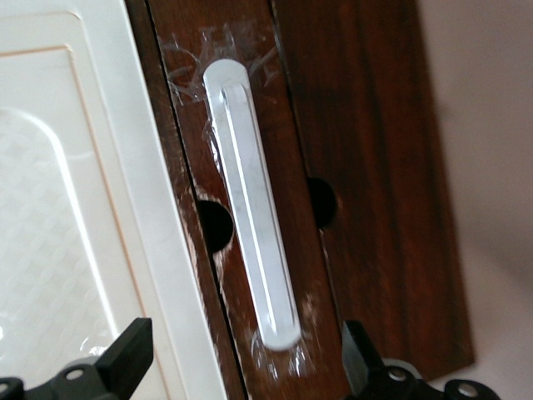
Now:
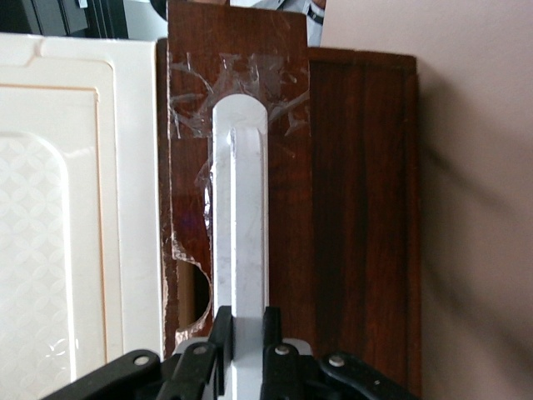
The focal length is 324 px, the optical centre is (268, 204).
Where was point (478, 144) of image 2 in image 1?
[500, 14]
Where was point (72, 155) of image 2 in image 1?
[61, 124]
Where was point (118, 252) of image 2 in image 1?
[134, 218]
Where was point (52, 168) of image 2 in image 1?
[43, 143]
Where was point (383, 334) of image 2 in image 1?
[421, 252]
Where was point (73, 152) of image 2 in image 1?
[61, 120]
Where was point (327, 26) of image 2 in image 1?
out of view
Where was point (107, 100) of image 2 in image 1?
[83, 56]
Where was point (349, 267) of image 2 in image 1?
[374, 189]
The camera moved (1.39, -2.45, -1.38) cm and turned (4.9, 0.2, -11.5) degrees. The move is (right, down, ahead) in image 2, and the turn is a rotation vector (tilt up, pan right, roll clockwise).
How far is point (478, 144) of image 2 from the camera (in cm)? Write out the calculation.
Match in image 1: (500, 14)
Lens distortion: small
Corrected for the turn = (500, 14) rotated by (-4.9, -0.2, 11.5) degrees = (519, 97)
Disparity in y = 97 - 144 = -47 px
Pixels from centre = 97 - 204 = -107 px
Depth = (focal length * move down - pixels from centre * move ahead) / disparity = (324 * (-2.45) - (-107) * (-1.38)) / (-47) = (-793.8 - 147.66) / (-47) = -941.46 / (-47) = 20.0 cm
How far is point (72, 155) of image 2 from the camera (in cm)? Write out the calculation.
Match in image 1: (61, 124)
Lens distortion: small
Corrected for the turn = (61, 124) rotated by (-4.9, -0.2, 11.5) degrees = (81, 114)
Disparity in y = 114 - 155 = -41 px
Pixels from centre = 114 - 204 = -90 px
Depth = (focal length * move down - pixels from centre * move ahead) / disparity = (324 * (-2.45) - (-90) * (-1.38)) / (-41) = (-793.8 - 124.2) / (-41) = -918 / (-41) = 22.4 cm
